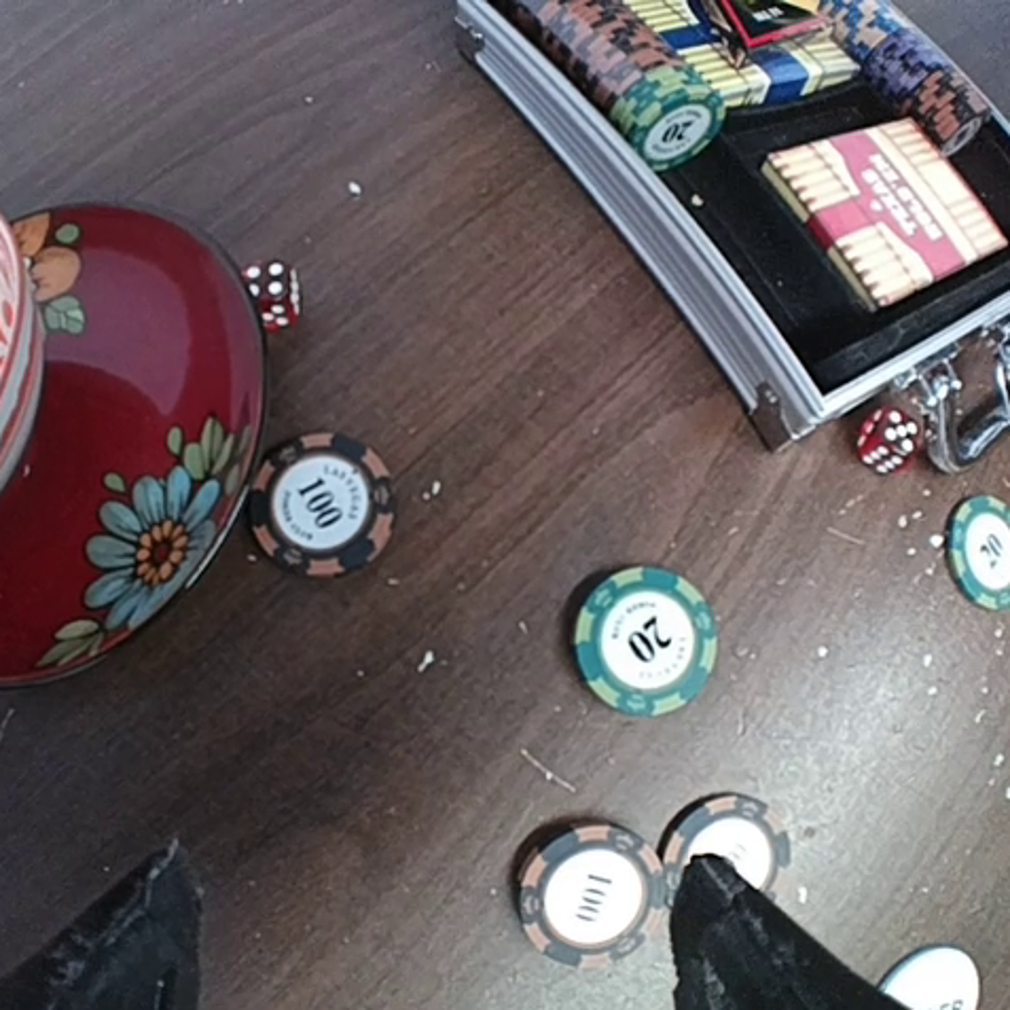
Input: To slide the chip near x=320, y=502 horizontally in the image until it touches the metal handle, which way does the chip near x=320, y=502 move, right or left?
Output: right
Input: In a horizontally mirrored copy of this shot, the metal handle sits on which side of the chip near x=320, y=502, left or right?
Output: left
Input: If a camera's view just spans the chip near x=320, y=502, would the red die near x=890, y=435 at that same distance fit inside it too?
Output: yes
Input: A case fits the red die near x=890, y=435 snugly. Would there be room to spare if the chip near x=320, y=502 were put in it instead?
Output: no
